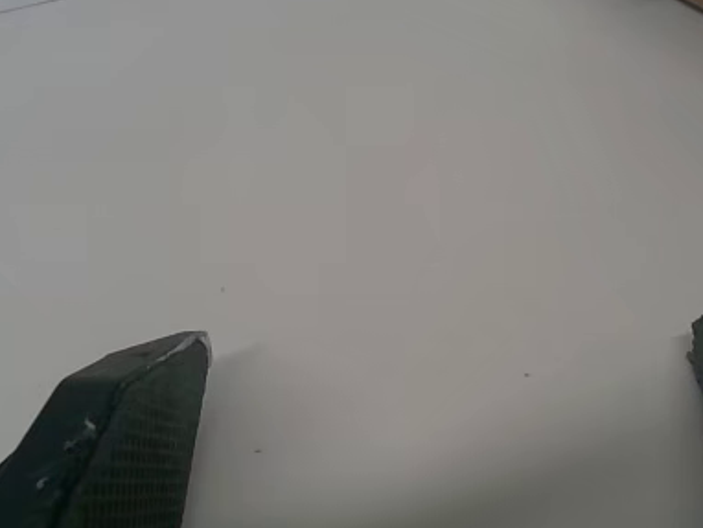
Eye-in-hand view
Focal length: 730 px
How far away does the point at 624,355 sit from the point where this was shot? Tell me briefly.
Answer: It's about 109mm away.
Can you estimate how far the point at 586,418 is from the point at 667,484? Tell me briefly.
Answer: That's roughly 14mm.
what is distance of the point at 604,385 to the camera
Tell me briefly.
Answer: Roughly 106mm.
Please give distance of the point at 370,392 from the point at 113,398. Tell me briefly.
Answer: Somewhere around 46mm.
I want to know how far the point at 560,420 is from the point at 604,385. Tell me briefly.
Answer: Around 9mm.
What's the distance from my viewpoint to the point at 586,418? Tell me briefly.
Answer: The depth is 104mm.
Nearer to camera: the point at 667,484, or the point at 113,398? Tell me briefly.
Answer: That would be the point at 113,398.
